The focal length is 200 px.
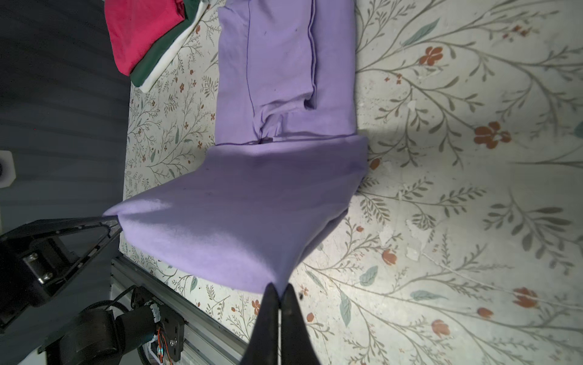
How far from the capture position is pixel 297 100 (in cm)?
23.6

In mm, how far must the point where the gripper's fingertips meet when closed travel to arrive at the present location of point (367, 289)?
137

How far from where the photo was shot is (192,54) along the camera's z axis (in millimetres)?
396

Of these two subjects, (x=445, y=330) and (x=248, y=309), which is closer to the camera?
(x=445, y=330)

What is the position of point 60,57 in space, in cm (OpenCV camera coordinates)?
(-56.5, -28.8, 52.4)

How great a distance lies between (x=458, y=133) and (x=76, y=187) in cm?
78.9

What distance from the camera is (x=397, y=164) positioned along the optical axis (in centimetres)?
18.3

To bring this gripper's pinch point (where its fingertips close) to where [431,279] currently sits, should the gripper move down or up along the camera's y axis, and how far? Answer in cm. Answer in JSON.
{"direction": "down", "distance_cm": 2.6}

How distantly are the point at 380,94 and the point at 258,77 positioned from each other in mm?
158

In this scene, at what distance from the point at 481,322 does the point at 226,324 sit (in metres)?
0.29

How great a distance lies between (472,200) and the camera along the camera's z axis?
6.01 inches

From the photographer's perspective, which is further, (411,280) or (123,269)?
(123,269)

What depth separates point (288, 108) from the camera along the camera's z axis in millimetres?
244

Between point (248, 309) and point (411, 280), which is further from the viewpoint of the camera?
point (248, 309)

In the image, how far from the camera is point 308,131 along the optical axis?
23.1 centimetres

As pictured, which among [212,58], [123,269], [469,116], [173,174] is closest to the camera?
[469,116]

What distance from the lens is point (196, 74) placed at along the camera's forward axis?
384mm

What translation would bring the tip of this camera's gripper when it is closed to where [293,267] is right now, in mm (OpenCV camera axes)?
(7, -12, -1)

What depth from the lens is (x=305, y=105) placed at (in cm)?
23.1

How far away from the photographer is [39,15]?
0.50 m

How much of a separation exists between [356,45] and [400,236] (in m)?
0.18

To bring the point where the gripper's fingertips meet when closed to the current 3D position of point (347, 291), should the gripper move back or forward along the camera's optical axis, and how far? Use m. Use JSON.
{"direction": "forward", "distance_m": 0.109}

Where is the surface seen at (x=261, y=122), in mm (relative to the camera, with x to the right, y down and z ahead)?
(-25, -68, 268)

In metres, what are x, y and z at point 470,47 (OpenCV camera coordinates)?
(0.147, -0.094, 0.158)

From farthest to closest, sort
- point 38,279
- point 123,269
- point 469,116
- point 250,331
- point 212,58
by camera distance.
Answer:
1. point 123,269
2. point 212,58
3. point 250,331
4. point 38,279
5. point 469,116

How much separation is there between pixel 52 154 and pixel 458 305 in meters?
0.81

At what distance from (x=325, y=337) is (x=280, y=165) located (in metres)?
0.18
